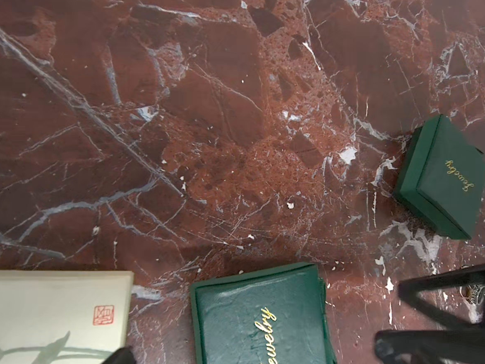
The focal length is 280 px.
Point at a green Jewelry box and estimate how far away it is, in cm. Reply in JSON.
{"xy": [443, 168], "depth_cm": 26.2}
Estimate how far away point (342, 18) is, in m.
0.276
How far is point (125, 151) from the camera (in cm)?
18.4
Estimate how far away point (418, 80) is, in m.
0.316
